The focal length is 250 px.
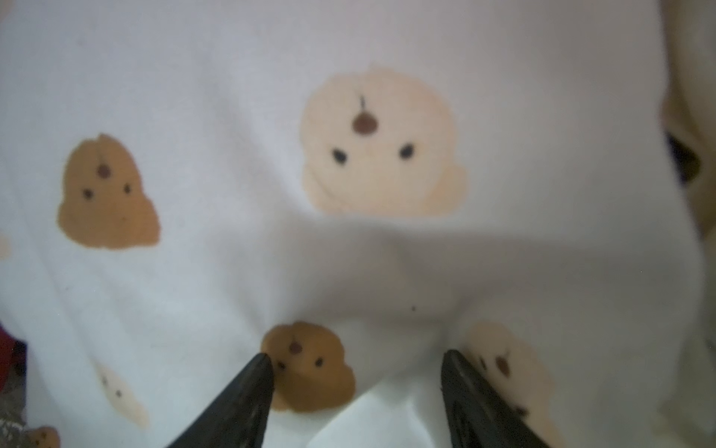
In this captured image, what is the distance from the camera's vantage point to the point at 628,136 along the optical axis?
0.204 feet

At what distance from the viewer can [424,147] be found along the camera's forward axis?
66 mm

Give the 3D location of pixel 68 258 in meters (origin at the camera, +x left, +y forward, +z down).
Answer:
(0.112, 0.098, 0.013)

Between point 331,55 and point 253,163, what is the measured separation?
0.116 feet

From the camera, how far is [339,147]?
0.224 feet

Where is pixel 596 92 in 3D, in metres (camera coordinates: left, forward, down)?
(-0.059, 0.061, -0.029)

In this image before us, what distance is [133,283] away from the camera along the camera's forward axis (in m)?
0.096

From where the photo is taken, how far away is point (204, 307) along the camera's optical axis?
0.306 ft

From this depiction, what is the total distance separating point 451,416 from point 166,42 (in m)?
0.139

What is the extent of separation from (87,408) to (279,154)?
160 mm

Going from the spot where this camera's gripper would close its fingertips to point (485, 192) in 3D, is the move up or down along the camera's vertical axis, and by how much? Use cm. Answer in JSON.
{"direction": "up", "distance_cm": 5.8}

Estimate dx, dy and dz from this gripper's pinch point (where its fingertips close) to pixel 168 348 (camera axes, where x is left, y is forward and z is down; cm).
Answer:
(7.7, 0.7, -0.3)

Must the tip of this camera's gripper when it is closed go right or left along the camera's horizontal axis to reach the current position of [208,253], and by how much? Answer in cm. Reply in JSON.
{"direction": "left", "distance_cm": 5.1}

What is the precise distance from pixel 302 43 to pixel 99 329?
138 millimetres

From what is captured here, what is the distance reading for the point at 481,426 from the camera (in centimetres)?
6.7

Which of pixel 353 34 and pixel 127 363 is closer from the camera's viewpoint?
pixel 353 34

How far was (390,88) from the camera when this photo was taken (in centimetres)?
6.3

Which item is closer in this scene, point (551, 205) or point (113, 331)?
point (551, 205)

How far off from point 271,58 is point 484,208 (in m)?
0.067

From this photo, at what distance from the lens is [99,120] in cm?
7.8

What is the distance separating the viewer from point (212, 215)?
0.081 meters

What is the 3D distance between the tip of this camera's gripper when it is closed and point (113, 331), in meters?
0.105

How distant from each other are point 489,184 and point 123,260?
0.412 ft

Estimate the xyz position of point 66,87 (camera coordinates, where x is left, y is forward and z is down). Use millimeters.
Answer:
(89, 77, -39)

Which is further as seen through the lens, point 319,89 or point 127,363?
point 127,363
